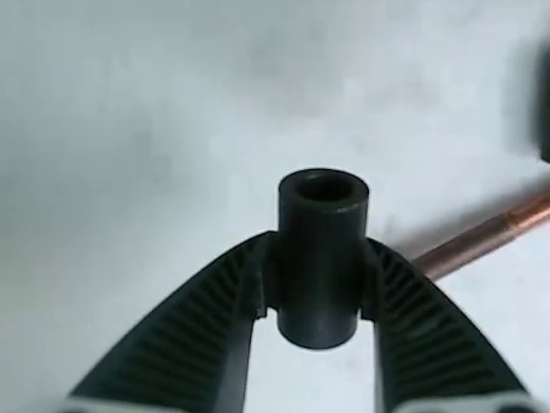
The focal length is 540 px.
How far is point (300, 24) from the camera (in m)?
0.158
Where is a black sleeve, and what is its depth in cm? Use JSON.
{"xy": [322, 249], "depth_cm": 11.9}
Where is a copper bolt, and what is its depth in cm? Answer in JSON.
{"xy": [505, 227], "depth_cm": 17.0}
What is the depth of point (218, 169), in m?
0.170
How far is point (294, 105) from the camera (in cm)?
16.6
